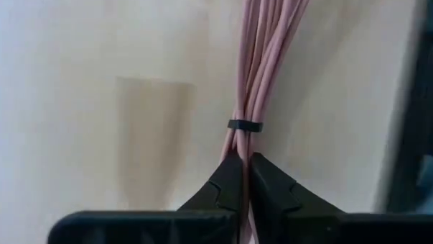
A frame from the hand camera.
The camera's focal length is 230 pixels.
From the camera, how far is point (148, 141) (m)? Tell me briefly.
Looking through the camera, point (148, 141) is about 0.101 m away.
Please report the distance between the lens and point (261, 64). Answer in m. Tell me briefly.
The camera's distance to point (261, 64) comes out to 0.096 m.
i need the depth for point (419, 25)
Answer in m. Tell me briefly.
The distance from the camera to point (419, 25) is 0.098 m.
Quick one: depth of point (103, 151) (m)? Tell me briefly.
Looking through the camera, point (103, 151) is about 0.101 m away.
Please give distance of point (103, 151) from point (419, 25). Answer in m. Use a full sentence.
A string stretched from point (103, 151) to point (419, 25) would measure 0.148 m.
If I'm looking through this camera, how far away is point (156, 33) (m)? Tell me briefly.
From the lens, point (156, 33) is about 0.095 m away.
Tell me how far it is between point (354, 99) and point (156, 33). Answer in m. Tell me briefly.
The straight-line distance between point (354, 99) and point (156, 33) is 0.090 m.
